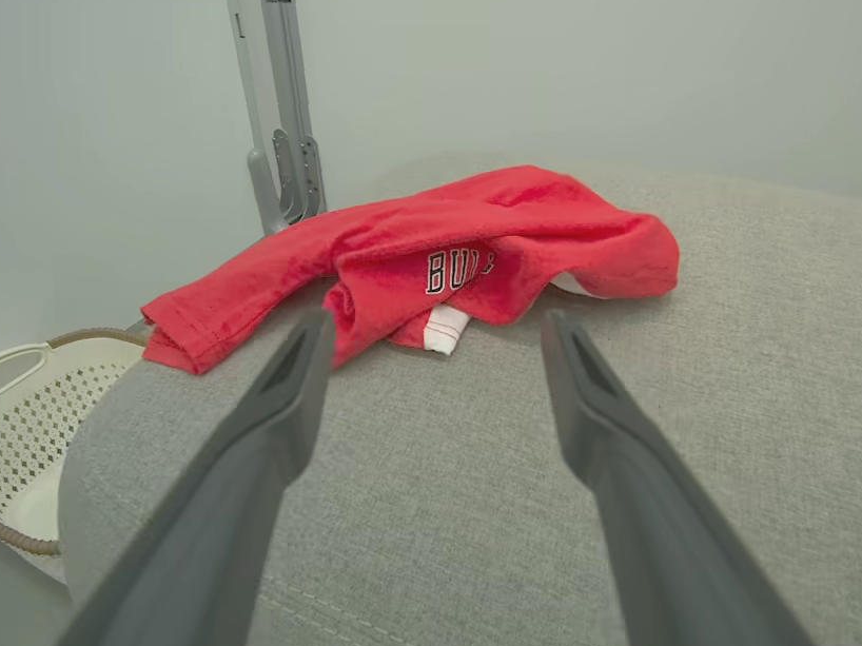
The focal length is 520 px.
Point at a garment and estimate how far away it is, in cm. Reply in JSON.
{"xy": [433, 242], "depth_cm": 27.6}
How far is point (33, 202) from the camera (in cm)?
60.2
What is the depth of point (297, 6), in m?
0.881
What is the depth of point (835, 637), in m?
0.173
